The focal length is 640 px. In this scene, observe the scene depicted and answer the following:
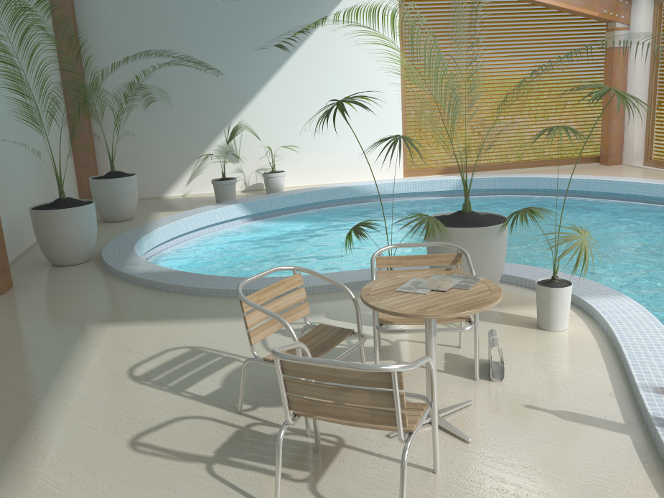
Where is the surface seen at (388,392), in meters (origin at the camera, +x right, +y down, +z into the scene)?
(0.22, 0.55, 2.44)

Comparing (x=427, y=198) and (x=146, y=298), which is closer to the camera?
(x=146, y=298)

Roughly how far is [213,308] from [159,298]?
0.66m

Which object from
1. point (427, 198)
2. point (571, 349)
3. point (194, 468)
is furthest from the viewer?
point (427, 198)

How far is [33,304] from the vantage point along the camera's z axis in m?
5.68

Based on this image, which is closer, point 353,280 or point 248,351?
point 248,351

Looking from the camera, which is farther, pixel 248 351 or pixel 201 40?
pixel 201 40

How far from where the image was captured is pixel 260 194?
11.1m

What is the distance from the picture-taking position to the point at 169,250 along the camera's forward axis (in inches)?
334

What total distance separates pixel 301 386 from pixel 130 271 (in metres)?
4.15

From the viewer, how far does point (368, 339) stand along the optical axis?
447cm

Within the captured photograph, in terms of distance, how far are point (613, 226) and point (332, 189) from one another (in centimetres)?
450

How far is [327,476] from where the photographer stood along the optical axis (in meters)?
2.93

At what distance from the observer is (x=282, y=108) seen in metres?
11.2

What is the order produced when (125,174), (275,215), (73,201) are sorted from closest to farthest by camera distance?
(73,201), (125,174), (275,215)

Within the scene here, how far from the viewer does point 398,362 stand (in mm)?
4082

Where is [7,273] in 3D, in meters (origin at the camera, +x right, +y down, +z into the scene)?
(-3.13, 0.24, 6.19)

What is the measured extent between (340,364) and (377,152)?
963 cm

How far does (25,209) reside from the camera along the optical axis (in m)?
7.86

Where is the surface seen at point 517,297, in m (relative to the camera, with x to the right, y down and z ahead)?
(1.51, 0.39, 5.16)

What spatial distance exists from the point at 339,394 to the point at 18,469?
1749 millimetres

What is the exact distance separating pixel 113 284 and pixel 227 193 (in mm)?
4395

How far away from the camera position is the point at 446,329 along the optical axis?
3649 mm
